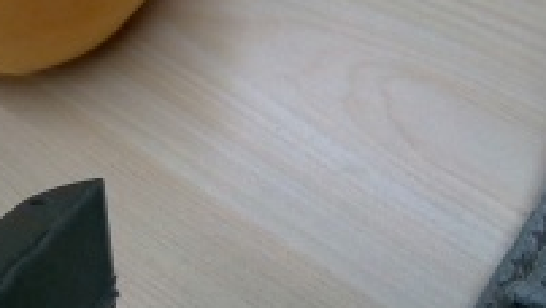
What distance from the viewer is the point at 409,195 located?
182 mm

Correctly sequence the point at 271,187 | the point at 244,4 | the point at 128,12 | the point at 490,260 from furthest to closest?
the point at 244,4
the point at 128,12
the point at 271,187
the point at 490,260

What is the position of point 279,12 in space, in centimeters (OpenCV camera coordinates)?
(0.3, -5.5, 22.9)

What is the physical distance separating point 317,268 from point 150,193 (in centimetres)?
6.0

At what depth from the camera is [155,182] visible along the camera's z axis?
19.5cm

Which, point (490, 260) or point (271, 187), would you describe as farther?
point (271, 187)

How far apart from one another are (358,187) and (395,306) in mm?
40

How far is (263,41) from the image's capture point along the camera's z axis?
0.727 ft

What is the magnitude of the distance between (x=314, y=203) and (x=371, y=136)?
0.031 meters

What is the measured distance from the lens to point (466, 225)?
175 millimetres

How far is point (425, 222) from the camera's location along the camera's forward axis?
177 millimetres

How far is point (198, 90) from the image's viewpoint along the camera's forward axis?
0.697 ft

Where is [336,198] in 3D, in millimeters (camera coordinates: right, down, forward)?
(20, 14, 185)

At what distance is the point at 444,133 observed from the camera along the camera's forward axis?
0.193 meters

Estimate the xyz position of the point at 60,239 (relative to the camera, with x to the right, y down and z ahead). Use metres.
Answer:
(-0.027, 0.011, 0.077)

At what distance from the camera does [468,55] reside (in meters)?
0.209

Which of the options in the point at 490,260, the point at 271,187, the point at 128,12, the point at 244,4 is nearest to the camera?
the point at 490,260

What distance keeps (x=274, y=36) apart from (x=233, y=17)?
0.75 inches

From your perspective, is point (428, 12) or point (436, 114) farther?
point (428, 12)

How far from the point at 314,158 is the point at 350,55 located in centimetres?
4.5

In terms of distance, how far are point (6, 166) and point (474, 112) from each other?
159mm

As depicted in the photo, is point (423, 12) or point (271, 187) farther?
point (423, 12)

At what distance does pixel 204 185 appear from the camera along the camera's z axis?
19.2 cm
